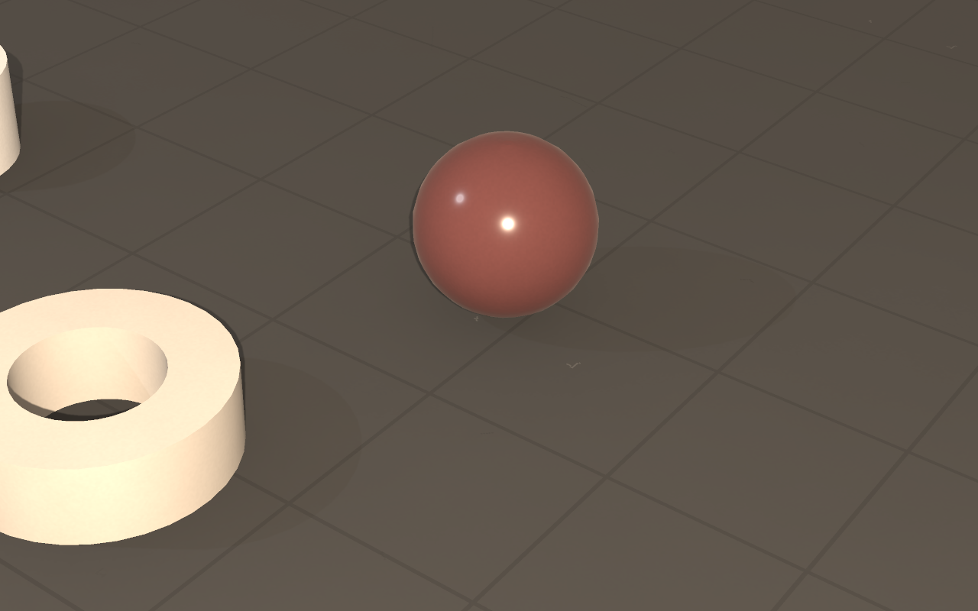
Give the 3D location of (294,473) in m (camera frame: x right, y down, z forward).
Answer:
(-0.040, 0.035, 0.348)

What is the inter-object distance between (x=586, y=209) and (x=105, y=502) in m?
0.12

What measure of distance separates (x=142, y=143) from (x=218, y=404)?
0.15m

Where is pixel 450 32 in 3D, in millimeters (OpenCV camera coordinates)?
(-12, -84, 523)

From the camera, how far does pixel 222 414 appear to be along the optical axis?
1.101ft

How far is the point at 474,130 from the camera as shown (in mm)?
471

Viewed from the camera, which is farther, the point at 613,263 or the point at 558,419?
the point at 613,263

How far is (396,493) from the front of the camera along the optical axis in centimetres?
34.4

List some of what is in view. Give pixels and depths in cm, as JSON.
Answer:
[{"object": "ball", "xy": [505, 224], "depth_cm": 36.8}]

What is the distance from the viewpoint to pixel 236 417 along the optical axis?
0.34m

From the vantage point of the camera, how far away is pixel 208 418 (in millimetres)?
332

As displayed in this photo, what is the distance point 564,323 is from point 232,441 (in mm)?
90

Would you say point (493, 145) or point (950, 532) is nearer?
point (950, 532)

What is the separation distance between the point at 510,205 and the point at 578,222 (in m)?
0.02

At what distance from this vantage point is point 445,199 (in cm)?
37.3

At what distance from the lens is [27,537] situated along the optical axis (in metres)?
0.33

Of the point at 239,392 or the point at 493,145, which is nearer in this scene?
the point at 239,392

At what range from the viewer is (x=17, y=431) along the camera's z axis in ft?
1.07
